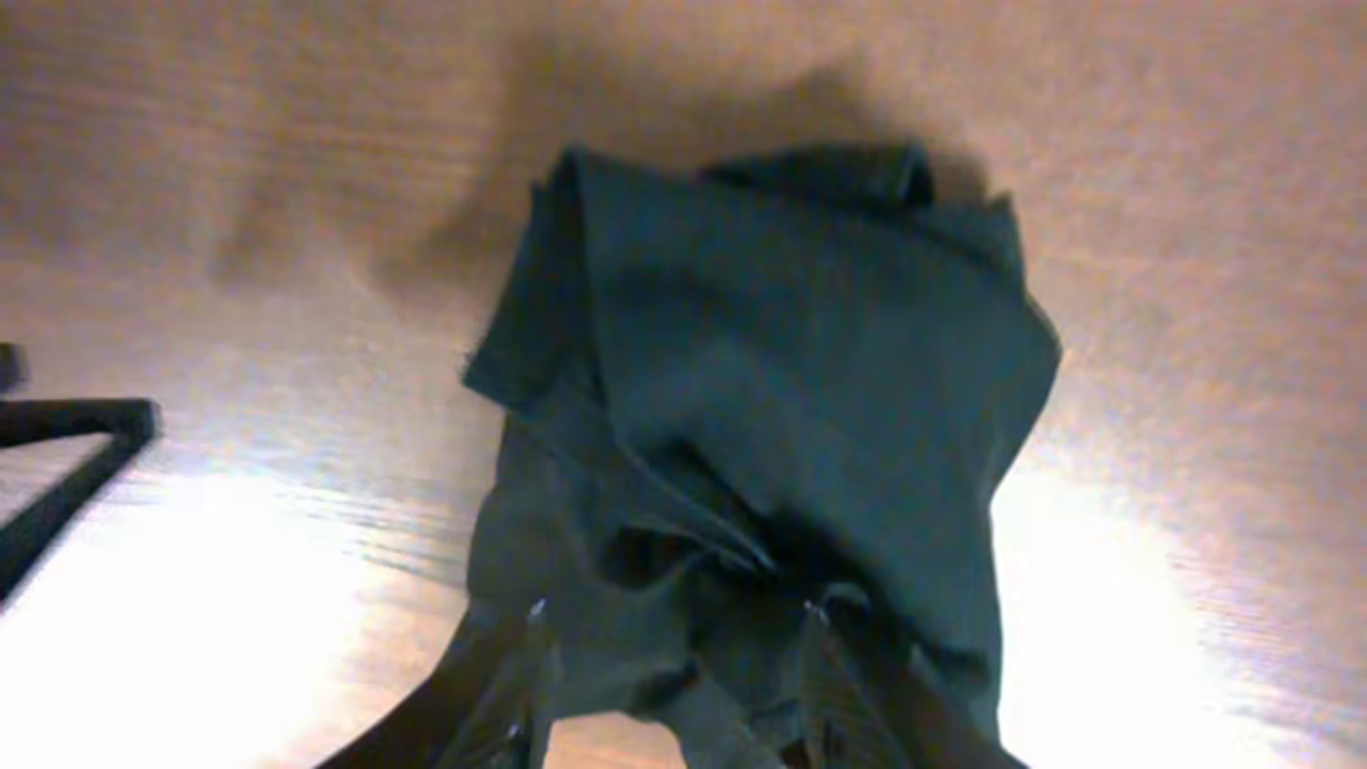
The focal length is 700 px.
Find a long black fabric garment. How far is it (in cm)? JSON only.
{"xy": [765, 362], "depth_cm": 23.4}
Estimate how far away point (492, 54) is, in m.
0.258
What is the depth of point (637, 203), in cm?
24.0
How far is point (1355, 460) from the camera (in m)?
0.255
